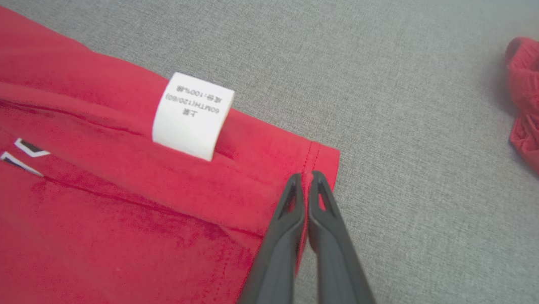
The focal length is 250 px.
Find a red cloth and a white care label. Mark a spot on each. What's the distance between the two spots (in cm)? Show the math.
Red cloth: at (122, 236), depth ≈ 11.5 cm
White care label: at (194, 106), depth ≈ 9.8 cm
Difference in the image plane ≈ 7.2 cm
Depth difference = 11.5 - 9.8 = 1.7 cm
Total distance = √(difference in the image plane² + depth difference²) = √(7.2² + 1.7²) = 7.4 cm
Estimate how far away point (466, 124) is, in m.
0.175
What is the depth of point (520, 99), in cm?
17.1
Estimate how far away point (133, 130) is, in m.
0.109
